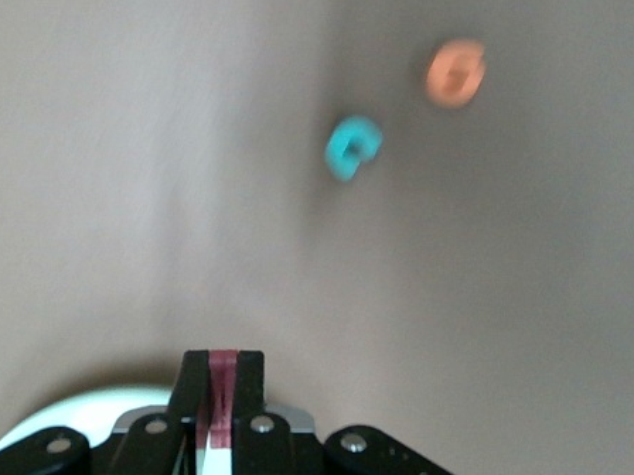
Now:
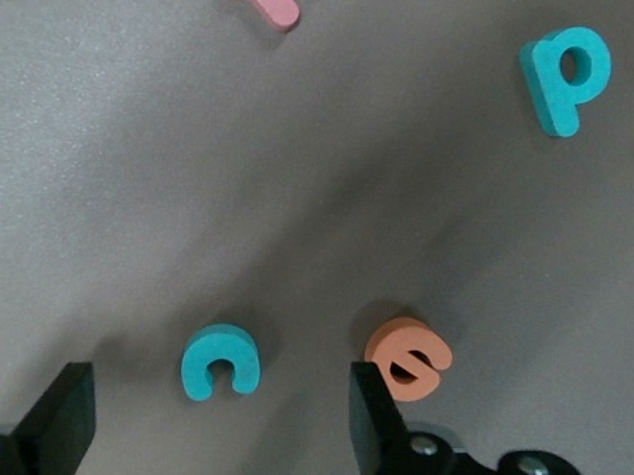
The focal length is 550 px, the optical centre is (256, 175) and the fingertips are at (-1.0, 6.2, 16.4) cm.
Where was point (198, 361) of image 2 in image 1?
[337, 153]
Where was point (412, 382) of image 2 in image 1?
[467, 76]
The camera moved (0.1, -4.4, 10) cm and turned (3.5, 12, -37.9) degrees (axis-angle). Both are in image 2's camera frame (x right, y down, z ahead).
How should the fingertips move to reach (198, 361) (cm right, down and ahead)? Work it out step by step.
In image 1: (337, 153)
Lens distortion: small
Corrected for the turn = (337, 153) rotated by (-3.5, -12, 37.9) degrees = (215, 202)
Disparity in y = 202 − 361 = -159 px
Pixels from centre = 202 − 175 = 27 px
Depth = (focal length × move down − pixels from centre × move ahead) ÷ disparity = (550 × (-4.4) − 27 × 10) ÷ (-159) = (-2420 − 270) ÷ (-159) = -2690 ÷ (-159) = 16.9 cm
Right of the camera = (x − centre x) × depth ÷ focal length = (198 − 256) × 16.9 ÷ 550 = -1.8 cm
Down from the camera = (y − centre y) × depth ÷ focal length = (361 − 175) × 16.9 ÷ 550 = 5.7 cm
From the fingertips = (right, down, depth) − fingertips = (-1.8, 5.7, 16.9) − (-1.0, 6.2, 16.4) = (-0.8, -0.5, 0.5) cm
Between the fingers? maybe
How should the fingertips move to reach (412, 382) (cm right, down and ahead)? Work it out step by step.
In image 1: (467, 76)
Lens distortion: small
Corrected for the turn = (467, 76) rotated by (-3.5, -12, 37.9) degrees = (355, 218)
Disparity in y = 218 − 382 = -164 px
Pixels from centre = 218 − 175 = 43 px
Depth = (focal length × move down − pixels from centre × move ahead) ÷ disparity = (550 × (-4.4) − 43 × 10) ÷ (-164) = (-2420 − 430) ÷ (-164) = -2850 ÷ (-164) = 17.4 cm
Right of the camera = (x − centre x) × depth ÷ focal length = (412 − 256) × 17.4 ÷ 550 = 4.9 cm
Down from the camera = (y − centre y) × depth ÷ focal length = (382 − 175) × 17.4 ÷ 550 = 6.5 cm
From the fingertips = (right, down, depth) − fingertips = (4.9, 6.5, 17.4) − (-1.0, 6.2, 16.4) = (5.9, 0.3, 1.0) cm
Between the fingers? no
